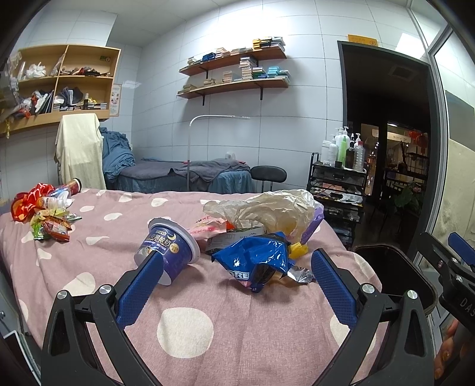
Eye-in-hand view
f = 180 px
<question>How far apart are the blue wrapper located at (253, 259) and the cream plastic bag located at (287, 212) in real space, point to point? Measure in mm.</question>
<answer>About 86 millimeters.</answer>
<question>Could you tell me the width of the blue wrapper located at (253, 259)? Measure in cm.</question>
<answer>About 8.1 centimeters.</answer>
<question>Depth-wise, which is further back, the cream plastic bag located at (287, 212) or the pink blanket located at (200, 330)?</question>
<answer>The cream plastic bag.</answer>
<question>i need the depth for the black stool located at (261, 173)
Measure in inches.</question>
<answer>About 60.6 inches.</answer>
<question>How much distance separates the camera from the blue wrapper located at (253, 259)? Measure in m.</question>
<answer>About 0.205 meters.</answer>
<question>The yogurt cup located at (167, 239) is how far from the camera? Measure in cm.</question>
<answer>About 22.5 centimeters.</answer>
